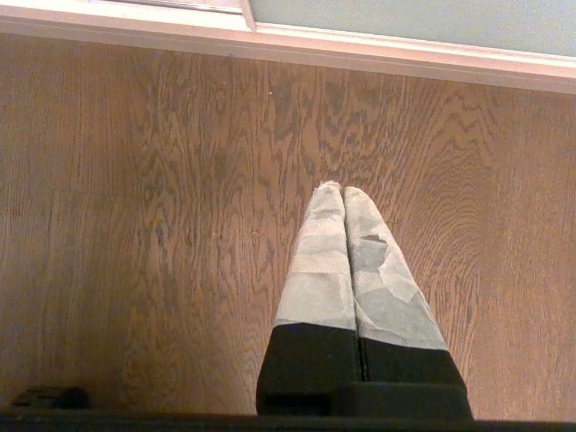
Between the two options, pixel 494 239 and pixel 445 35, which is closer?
pixel 445 35

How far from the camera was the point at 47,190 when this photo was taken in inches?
22.56

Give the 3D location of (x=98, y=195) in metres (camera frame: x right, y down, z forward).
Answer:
(-0.275, -0.030, 0.572)

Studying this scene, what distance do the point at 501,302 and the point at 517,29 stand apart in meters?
0.375

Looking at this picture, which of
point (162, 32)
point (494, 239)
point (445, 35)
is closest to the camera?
point (445, 35)

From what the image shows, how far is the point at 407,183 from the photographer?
560mm

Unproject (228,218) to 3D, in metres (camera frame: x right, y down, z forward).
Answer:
(-0.086, 0.003, 0.567)

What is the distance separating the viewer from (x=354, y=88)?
558 mm

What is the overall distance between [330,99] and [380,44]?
10.8 centimetres

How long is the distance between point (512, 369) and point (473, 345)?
7.4cm

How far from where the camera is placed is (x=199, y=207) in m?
0.568

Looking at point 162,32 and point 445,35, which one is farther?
point 162,32

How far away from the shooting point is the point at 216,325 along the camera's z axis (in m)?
0.571

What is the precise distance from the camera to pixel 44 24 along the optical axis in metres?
0.540

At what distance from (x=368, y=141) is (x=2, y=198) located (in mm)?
539

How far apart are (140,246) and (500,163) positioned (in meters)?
0.543

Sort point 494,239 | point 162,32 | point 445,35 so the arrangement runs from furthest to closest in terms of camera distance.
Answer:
1. point 494,239
2. point 162,32
3. point 445,35

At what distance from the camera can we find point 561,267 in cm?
56.5

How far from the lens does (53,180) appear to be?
0.573 metres

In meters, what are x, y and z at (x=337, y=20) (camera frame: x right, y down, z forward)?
(0.058, -0.229, 0.449)

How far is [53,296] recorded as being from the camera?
577 millimetres

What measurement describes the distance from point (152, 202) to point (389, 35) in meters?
0.393
